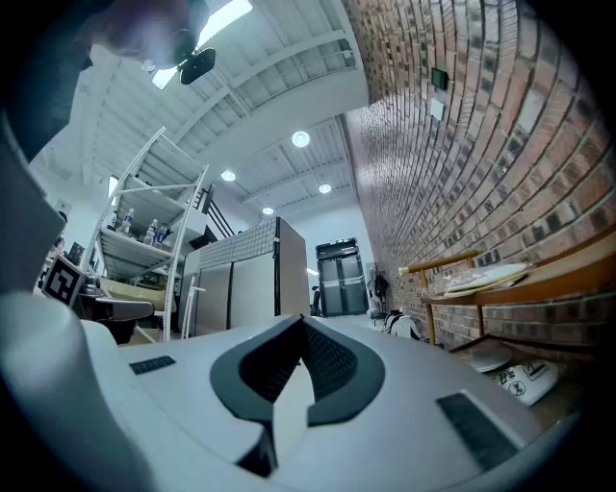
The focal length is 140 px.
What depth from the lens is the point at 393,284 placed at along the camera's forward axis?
2592mm

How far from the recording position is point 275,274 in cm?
165.2

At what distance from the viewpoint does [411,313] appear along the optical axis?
1.575 metres

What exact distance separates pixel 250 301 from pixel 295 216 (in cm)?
642.2

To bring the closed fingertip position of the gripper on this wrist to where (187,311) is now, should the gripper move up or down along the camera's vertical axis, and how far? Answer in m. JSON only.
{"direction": "down", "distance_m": 0.466}

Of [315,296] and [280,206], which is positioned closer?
[315,296]

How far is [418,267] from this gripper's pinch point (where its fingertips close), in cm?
56.0

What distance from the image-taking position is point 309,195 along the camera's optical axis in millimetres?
7393

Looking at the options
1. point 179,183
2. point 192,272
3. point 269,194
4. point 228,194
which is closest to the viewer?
point 179,183

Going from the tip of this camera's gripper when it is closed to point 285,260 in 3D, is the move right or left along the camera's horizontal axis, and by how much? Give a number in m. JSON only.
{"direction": "left", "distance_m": 0.228}

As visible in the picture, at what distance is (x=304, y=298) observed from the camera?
2.109m

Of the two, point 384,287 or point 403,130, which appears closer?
point 403,130

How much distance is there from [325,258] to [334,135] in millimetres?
5004

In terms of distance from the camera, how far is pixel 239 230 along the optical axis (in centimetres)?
638.7

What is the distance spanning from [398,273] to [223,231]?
5107mm

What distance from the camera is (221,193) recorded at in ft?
19.149

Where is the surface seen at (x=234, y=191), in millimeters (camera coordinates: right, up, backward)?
(-3420, 2508, -6576)

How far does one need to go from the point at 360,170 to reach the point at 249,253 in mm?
3396

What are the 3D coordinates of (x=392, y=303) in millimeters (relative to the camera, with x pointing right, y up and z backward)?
(2000, -1378, -2856)

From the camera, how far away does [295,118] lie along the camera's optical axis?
135.8cm

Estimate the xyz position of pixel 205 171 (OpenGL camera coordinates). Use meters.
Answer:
(-0.979, 0.709, -1.206)

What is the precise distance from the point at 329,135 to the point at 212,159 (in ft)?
14.487

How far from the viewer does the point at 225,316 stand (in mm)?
1835

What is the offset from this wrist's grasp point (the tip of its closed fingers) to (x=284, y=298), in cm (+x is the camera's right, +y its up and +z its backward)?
(-21.9, -60.2, -152.0)

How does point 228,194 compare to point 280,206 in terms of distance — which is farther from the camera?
point 280,206

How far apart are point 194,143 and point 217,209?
280.7 centimetres

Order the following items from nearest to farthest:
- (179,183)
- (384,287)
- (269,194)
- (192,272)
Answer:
(179,183), (192,272), (384,287), (269,194)
